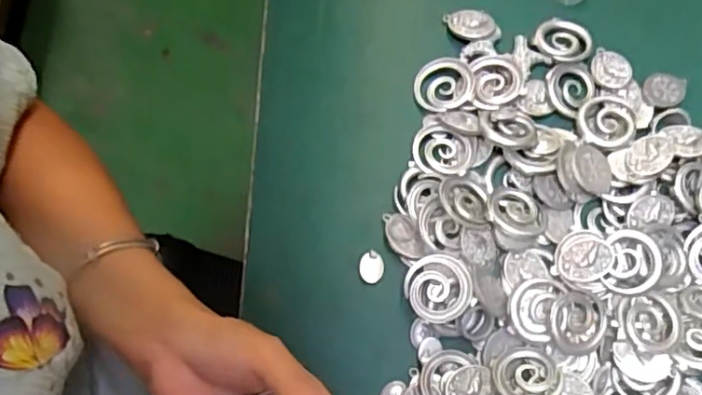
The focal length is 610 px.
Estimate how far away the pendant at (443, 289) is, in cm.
36.0
